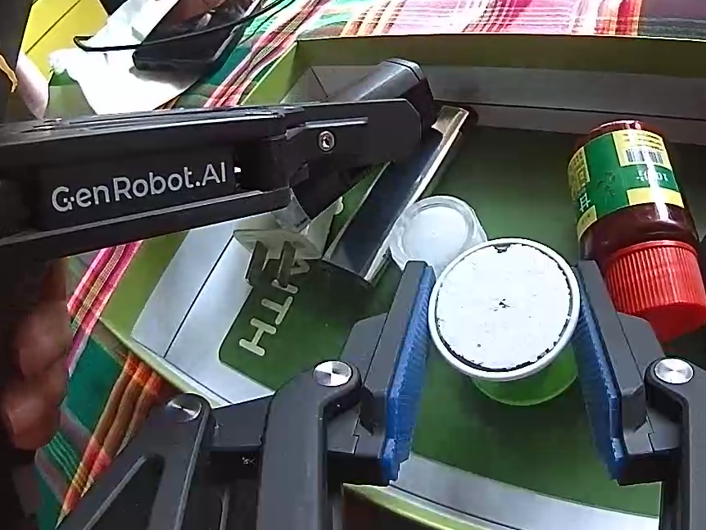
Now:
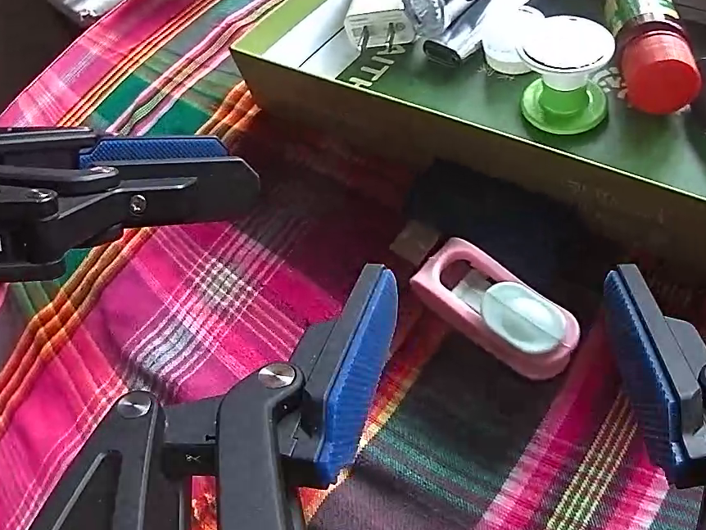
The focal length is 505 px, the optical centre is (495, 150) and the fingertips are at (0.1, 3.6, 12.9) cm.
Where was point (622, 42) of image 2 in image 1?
[599, 244]
